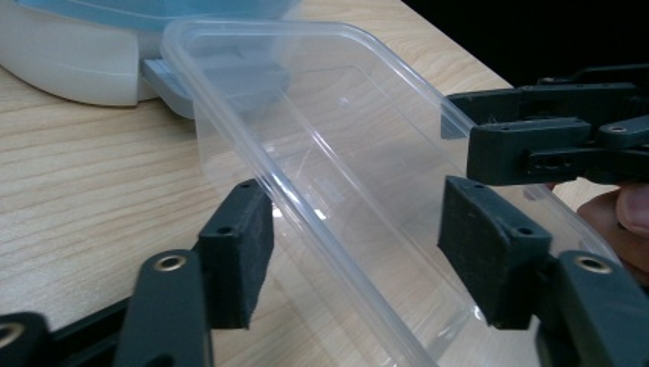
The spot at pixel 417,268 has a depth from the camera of 171 mm.
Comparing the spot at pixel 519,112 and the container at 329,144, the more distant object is the container at 329,144.
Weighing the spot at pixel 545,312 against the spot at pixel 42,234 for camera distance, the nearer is the spot at pixel 545,312.
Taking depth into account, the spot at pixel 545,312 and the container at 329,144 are 151 mm apart.
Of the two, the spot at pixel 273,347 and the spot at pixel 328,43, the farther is the spot at pixel 328,43.
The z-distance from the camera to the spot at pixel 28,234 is 114 mm.
